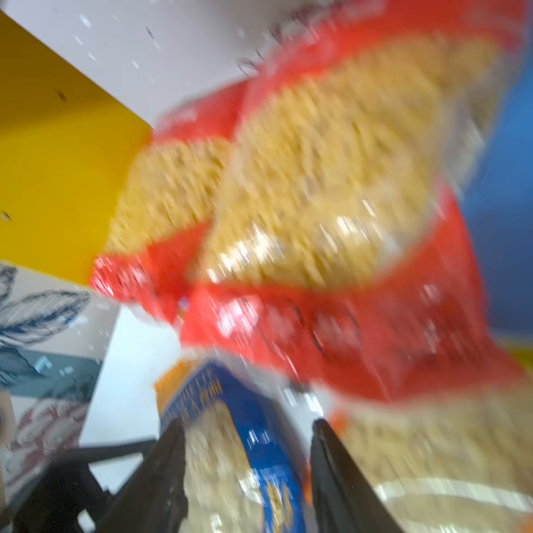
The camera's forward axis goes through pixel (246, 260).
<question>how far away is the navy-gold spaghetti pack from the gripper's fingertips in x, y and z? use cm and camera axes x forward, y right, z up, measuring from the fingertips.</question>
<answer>(19.0, -0.5, -14.4)</answer>
